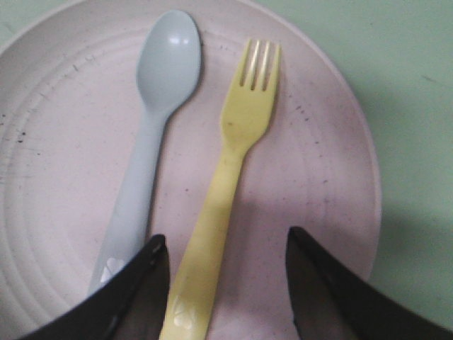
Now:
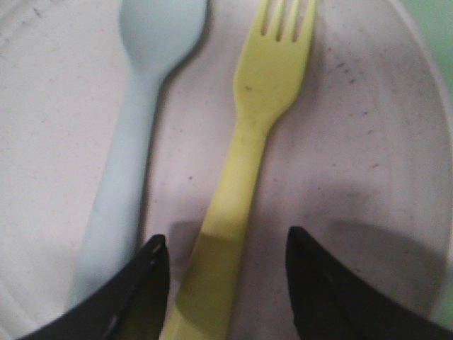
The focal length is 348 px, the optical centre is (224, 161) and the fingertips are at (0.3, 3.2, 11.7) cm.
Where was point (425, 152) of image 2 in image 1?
[358, 171]
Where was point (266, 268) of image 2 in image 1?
[244, 259]
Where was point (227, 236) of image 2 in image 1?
[213, 233]
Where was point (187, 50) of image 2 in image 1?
[186, 96]
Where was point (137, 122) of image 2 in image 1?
[148, 148]
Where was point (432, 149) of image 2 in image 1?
[362, 168]
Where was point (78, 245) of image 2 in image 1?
[101, 240]
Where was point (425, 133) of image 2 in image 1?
[356, 157]
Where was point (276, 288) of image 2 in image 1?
[252, 275]
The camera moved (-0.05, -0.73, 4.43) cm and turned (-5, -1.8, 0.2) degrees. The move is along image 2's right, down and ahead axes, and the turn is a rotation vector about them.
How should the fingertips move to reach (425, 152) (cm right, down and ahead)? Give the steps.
Same point in image 1: (358, 171)
Lens distortion: small
Without the rotation = (358, 171) rotated by (5, 1.8, -0.2) degrees = (371, 140)
Parallax in x = 371 − 425 = -54 px
Pixels from centre = 371 − 224 = 147 px
Depth = (focal length × move right − pixels from centre × move ahead) / parallax = (348 × (-0.05) − 147 × 4.43) / (-54) = (-17.4 − 651.21) / (-54) = -668.61 / (-54) = 12.4 cm
Right of the camera = (x − centre x) × depth / focal length = (425 − 224) × 12.4 / 348 = 7.2 cm
Down from the camera = (y − centre y) × depth / focal length = (152 − 161) × 12.4 / 348 = -0.3 cm
From the fingertips = (right, down, depth) − fingertips = (7.2, -0.3, 12.4) − (0.3, 3.2, 11.7) = (6.9, -3.5, 0.7) cm
Between the fingers? no
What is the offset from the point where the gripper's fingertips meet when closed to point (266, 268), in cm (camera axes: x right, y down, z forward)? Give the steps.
Same point in image 1: (244, 259)
Lens distortion: small
Without the rotation = (244, 259) rotated by (5, 1.8, -0.2) degrees = (255, 227)
Parallax in y = 227 − 268 = -41 px
Pixels from centre = 227 − 161 = 66 px
Depth = (focal length × move down − pixels from centre × move ahead) / parallax = (348 × (-0.73) − 66 × 4.43) / (-41) = (-254.04 − 292.38) / (-41) = -546.42 / (-41) = 13.3 cm
Right of the camera = (x − centre x) × depth / focal length = (266 − 224) × 13.3 / 348 = 1.6 cm
Down from the camera = (y − centre y) × depth / focal length = (268 − 161) × 13.3 / 348 = 4.1 cm
From the fingertips = (right, down, depth) − fingertips = (1.6, 4.1, 13.3) − (0.3, 3.2, 11.7) = (1.3, 0.9, 1.6) cm
Between the fingers? maybe
